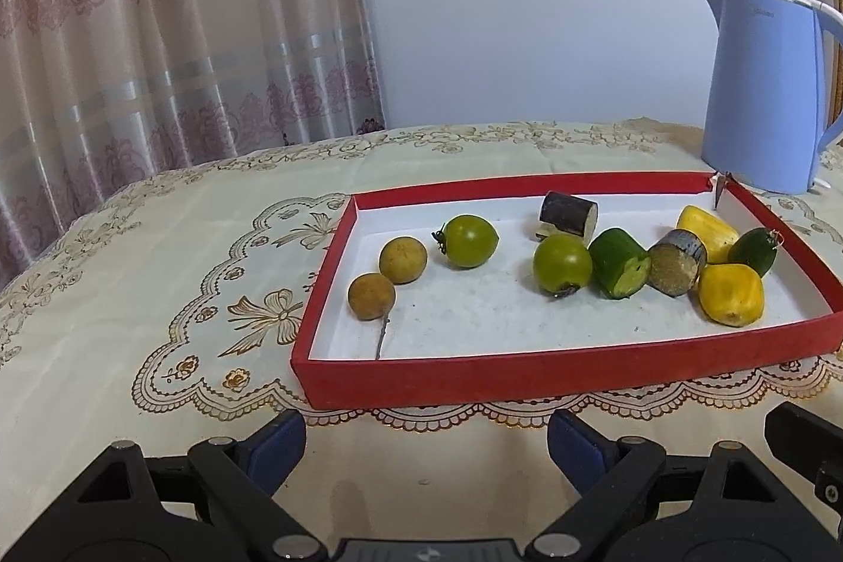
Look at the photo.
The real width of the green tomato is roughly 3.6 centimeters.
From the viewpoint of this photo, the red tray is 18.8 centimeters away.
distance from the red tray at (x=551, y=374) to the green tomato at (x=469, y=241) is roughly 11.6 centimeters
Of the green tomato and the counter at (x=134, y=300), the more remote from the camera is the counter.
